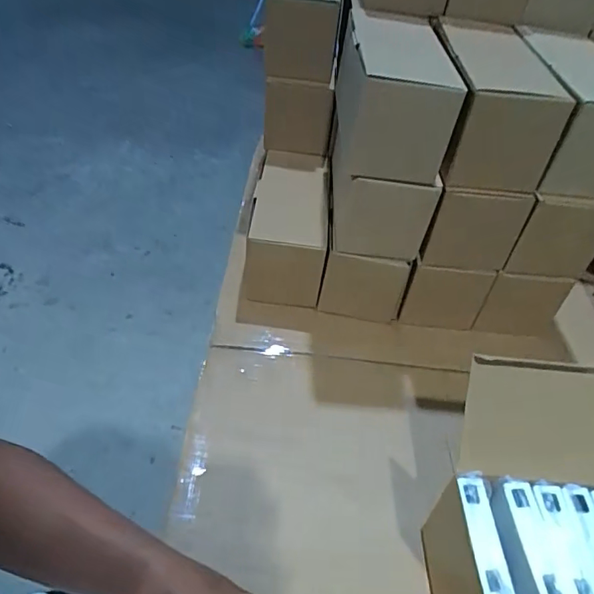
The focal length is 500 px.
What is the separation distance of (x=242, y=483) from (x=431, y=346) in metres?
0.284

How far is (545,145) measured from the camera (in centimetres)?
47.4

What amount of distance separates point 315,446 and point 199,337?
1.149 metres

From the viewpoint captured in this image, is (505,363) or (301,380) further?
(301,380)

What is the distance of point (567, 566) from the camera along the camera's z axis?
335 mm

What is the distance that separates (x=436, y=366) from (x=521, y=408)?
0.697ft

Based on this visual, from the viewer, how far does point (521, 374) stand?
36.8cm

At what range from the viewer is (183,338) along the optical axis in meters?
1.587

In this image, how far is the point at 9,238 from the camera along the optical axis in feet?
5.984

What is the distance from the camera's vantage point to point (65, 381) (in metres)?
1.425

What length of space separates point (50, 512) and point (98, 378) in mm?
1160

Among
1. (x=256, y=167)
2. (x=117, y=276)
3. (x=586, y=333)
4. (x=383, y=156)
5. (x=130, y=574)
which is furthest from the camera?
(x=117, y=276)

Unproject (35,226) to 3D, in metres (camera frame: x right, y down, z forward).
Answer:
(-0.982, -0.263, 1.879)

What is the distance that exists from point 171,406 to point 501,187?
3.751ft

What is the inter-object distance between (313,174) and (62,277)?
1.350 metres

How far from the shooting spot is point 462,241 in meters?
0.545

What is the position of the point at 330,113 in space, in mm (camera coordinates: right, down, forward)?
(46, -251, 686)

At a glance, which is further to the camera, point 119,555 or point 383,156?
point 383,156

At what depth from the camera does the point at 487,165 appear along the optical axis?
1.594 feet

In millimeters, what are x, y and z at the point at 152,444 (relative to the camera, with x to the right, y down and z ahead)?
(-382, 389, 1324)

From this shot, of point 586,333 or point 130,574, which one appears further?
point 586,333

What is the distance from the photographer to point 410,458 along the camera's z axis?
1.621 feet

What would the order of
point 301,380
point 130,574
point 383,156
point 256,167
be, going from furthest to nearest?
point 256,167 > point 301,380 > point 383,156 > point 130,574
